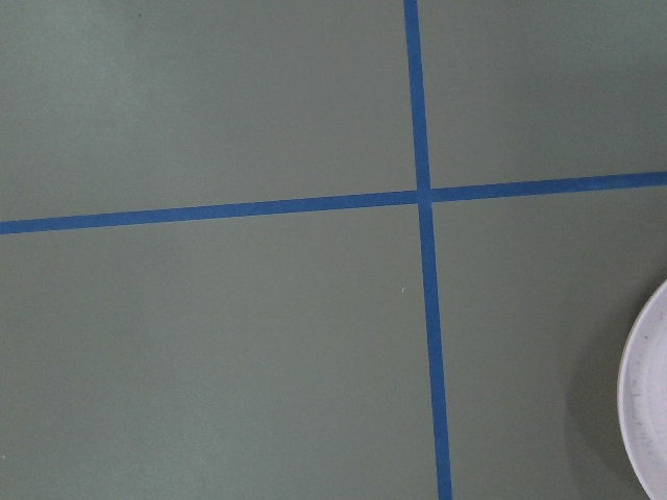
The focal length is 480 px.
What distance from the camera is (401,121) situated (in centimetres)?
35.9

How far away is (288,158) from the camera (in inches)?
14.41

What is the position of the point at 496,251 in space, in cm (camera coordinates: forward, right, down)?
(35.1, 11.8, -0.1)

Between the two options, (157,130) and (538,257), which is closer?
(538,257)

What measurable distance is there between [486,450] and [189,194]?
29.1 cm

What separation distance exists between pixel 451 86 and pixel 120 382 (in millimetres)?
337

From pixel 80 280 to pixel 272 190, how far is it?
0.550ft

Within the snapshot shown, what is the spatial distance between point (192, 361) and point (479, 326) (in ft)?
0.713

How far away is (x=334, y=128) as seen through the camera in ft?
1.192

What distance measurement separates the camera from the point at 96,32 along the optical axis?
0.382 metres

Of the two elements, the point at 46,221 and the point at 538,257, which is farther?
the point at 46,221

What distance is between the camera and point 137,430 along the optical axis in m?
0.374

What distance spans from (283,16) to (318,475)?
0.347 metres

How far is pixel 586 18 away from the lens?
1.141 ft

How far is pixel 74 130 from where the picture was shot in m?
0.382

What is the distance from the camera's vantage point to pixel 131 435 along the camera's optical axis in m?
0.375

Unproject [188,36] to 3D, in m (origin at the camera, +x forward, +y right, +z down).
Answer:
(0.375, -0.113, -0.167)

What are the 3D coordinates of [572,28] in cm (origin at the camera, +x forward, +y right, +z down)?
(34.8, 17.2, -16.2)

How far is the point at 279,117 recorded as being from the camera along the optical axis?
367 mm
